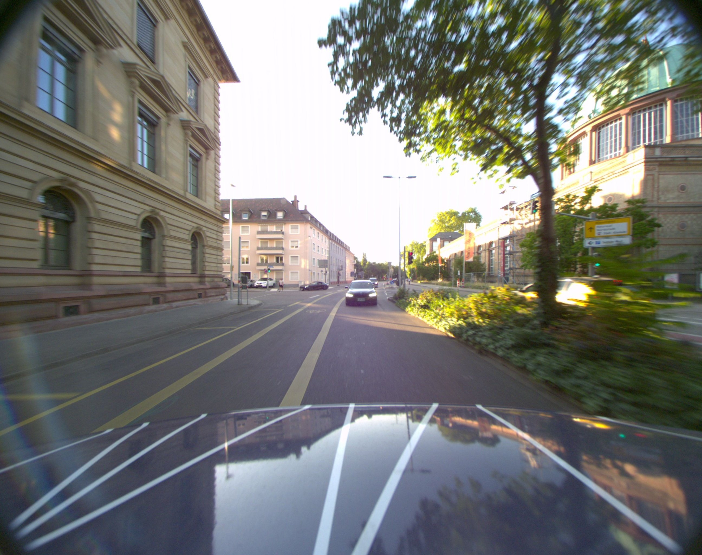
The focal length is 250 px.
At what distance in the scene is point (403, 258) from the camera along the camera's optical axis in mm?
15593

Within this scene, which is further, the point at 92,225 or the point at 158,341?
the point at 92,225

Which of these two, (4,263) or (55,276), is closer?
(4,263)

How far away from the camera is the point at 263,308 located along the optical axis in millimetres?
15133

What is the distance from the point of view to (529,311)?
16.9 feet

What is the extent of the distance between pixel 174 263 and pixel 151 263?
1003 mm

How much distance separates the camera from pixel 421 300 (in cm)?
1006

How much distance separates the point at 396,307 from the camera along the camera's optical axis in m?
13.6

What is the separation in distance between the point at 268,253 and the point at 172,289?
30558 mm

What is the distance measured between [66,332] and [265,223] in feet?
122

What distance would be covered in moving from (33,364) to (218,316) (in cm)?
615

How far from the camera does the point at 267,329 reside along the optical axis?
8.43 metres

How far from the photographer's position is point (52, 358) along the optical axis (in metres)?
5.36

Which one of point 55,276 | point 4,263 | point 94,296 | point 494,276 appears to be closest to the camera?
point 4,263

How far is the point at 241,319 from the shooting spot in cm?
1108

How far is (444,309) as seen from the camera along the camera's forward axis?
7.87 m

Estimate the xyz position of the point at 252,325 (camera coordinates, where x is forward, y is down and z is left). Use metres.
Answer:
(9.37, 1.72, 3.81)

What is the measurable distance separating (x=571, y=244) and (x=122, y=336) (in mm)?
26804

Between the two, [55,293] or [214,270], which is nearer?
[55,293]

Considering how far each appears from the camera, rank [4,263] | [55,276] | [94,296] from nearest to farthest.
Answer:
[4,263] → [55,276] → [94,296]

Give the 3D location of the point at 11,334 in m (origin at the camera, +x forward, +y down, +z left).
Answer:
(6.19, 1.35, 8.55)

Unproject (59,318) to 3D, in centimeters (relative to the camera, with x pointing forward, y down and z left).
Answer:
(731, 113, 869)

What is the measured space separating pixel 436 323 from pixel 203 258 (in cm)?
1426
